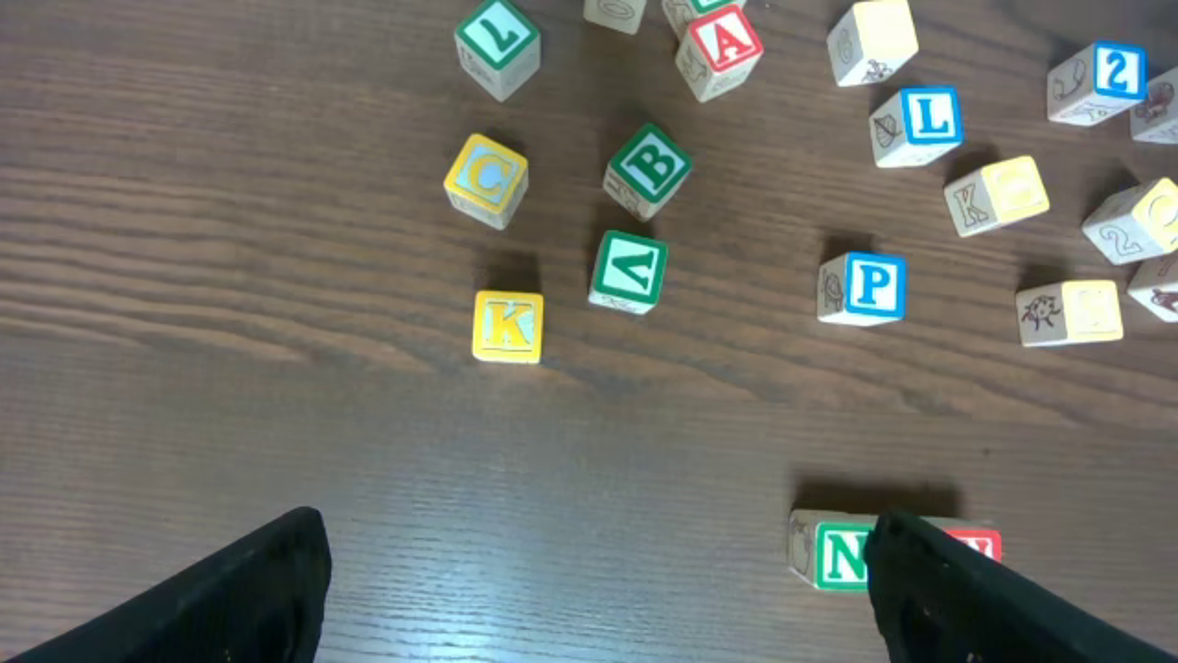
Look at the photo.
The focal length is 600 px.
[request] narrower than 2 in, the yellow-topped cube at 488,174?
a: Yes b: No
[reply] a
